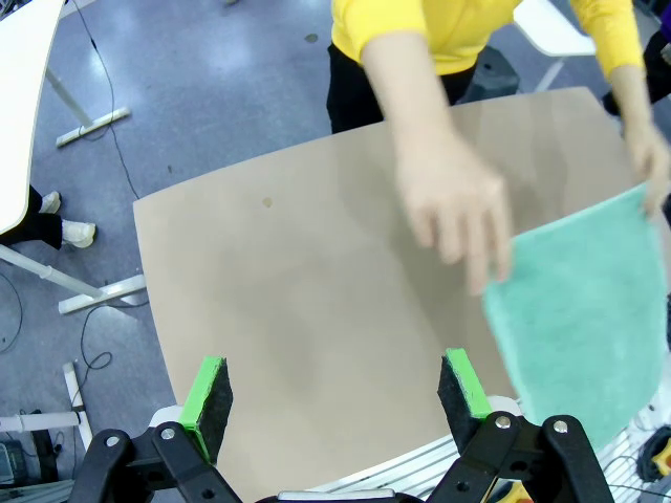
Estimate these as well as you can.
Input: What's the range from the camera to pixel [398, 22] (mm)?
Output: 365
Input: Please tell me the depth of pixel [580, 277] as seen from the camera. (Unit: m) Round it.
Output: 0.37
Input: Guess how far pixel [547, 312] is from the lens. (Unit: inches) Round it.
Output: 14
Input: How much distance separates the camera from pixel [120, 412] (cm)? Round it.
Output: 132
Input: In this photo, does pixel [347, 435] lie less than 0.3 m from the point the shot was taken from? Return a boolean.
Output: false
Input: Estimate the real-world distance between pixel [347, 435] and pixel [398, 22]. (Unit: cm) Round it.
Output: 59
